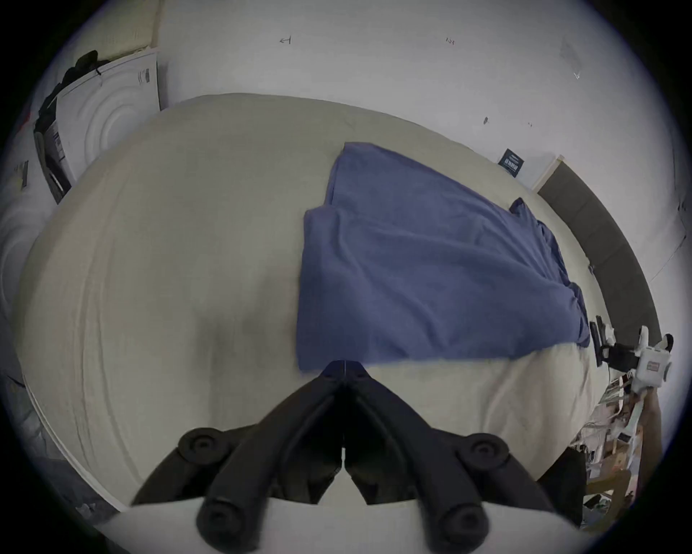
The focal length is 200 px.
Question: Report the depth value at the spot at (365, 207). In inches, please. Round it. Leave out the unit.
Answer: 10

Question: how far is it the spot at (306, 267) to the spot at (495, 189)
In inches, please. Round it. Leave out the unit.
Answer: 25

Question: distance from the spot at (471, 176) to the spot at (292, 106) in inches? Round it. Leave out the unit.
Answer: 23

